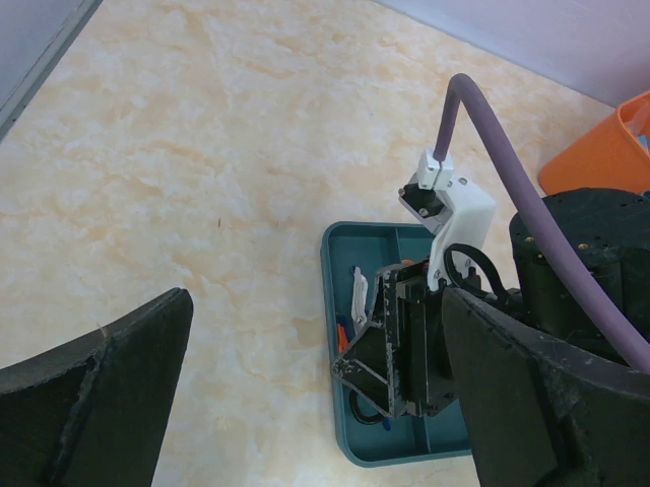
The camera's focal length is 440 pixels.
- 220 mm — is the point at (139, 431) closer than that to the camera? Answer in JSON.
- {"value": true}
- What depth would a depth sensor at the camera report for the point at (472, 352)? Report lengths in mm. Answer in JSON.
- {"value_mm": 121}
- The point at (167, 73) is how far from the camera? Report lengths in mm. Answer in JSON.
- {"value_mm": 465}
